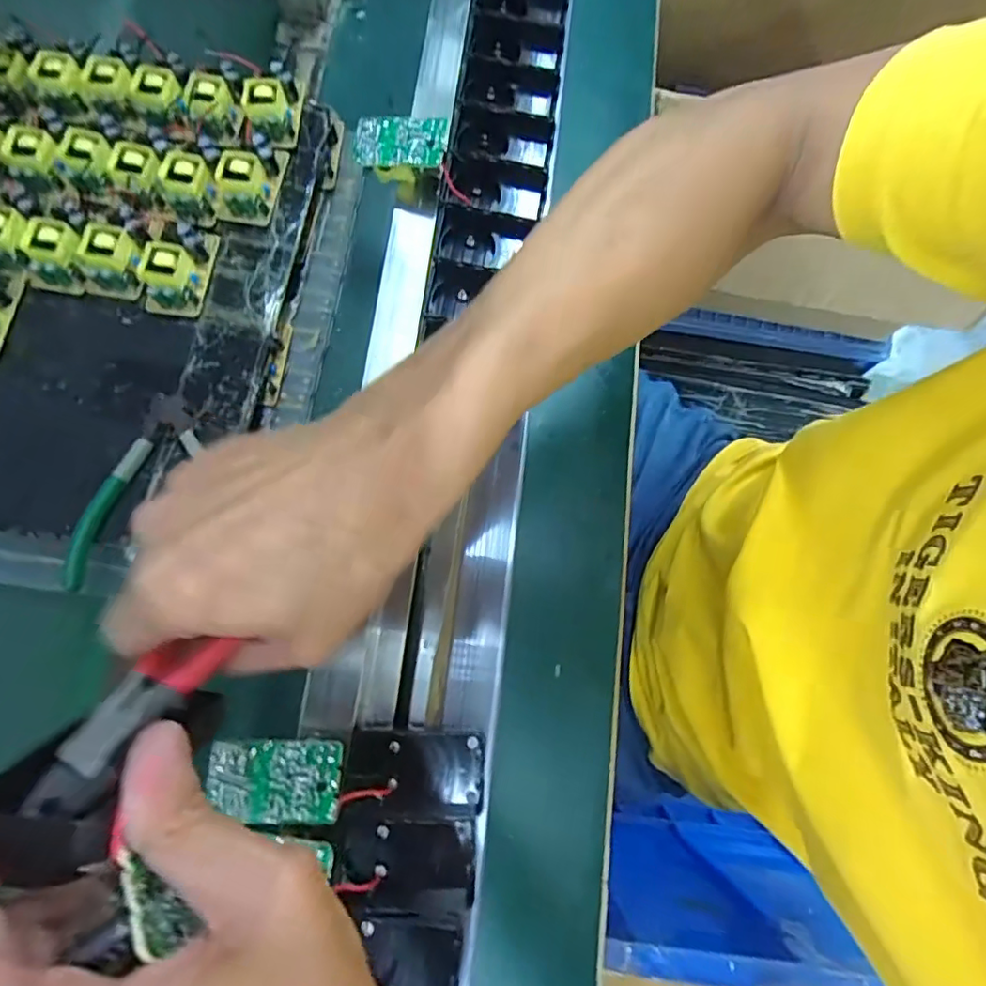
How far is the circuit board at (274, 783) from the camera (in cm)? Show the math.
Edges: (203, 784), (340, 783)
Real span ~ 6.9 cm
Span in pixels = sqrt((340 - 203)**2 + (784 - 783)**2) = 137 px
Focal length ~ 550 px
Distance from the camera = focal length * real span / span in pixels = 550 * 6.9 / 137 = 27.7 cm
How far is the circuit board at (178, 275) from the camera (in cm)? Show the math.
Edges: (198, 234), (198, 317)
Real span ~ 5.7 cm
Span in pixels = 317 - 234 = 83 px
Distance from the camera = focal length * real span / span in pixels = 550 * 5.7 / 83 = 37.8 cm
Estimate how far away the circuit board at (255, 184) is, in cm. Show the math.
Edges: (250, 150), (250, 226)
Real span ~ 5.4 cm
Span in pixels = 226 - 150 = 76 px
Distance from the camera = focal length * real span / span in pixels = 550 * 5.4 / 76 = 39.1 cm
